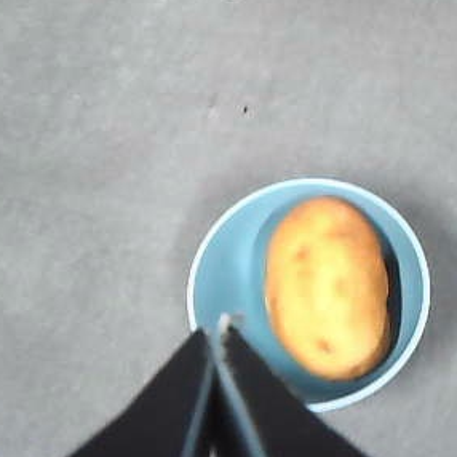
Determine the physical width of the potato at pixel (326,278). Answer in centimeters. about 6.2 centimeters
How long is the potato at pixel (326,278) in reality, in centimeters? about 9.3 centimeters
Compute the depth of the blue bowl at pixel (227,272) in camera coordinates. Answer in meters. about 0.401 meters
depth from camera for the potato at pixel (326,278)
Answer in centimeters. about 35.1 centimeters
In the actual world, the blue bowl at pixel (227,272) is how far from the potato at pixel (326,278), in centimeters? about 7.0 centimeters
